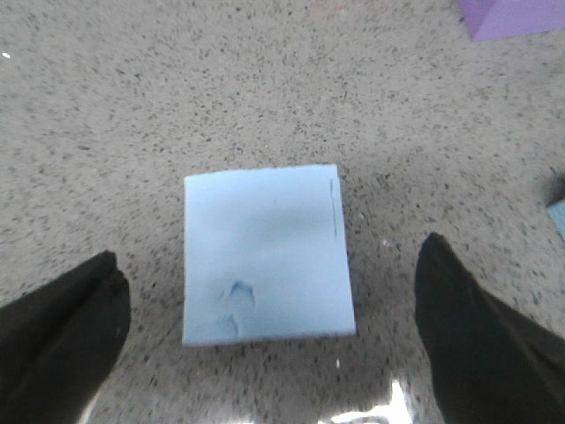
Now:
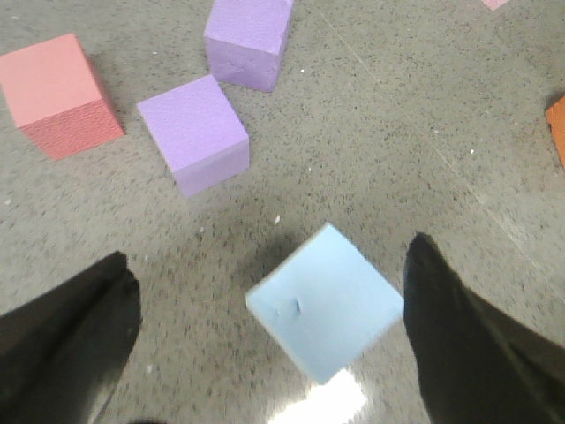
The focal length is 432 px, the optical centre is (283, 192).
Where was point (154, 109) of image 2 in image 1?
out of view
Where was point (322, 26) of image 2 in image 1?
out of view
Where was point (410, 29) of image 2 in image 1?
out of view
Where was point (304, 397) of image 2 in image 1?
out of view
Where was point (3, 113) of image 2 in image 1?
out of view
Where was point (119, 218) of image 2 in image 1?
[383, 42]
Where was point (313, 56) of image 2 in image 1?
out of view
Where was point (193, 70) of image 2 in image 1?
out of view
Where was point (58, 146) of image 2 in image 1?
out of view
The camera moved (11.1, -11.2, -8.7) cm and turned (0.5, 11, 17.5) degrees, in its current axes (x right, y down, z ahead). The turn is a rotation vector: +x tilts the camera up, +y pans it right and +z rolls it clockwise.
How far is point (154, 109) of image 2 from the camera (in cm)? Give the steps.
In image 1: out of view, so can't triangulate
Depth by eye ≈ 31.0 cm
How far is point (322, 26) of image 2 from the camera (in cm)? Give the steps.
In image 1: out of view, so can't triangulate
Depth by eye ≈ 41.9 cm
